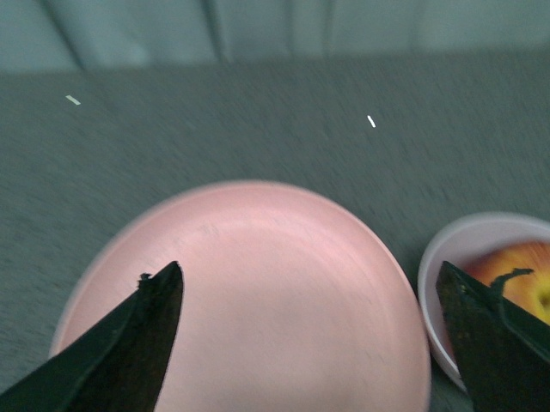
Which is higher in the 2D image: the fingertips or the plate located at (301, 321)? the fingertips
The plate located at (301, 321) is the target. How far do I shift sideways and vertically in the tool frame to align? 0.8cm right; 11.6cm down
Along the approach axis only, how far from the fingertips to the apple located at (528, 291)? roughly 5.2cm
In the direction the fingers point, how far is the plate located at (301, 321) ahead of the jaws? roughly 8.6cm
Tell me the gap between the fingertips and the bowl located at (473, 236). roughly 17.9cm
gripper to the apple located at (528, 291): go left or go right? right
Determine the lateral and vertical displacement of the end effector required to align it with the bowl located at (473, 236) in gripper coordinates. 12.5cm right; 6.3cm down
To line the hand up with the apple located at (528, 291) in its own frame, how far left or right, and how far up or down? 12.1cm right; 5.7cm down
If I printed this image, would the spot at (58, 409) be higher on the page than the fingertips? no
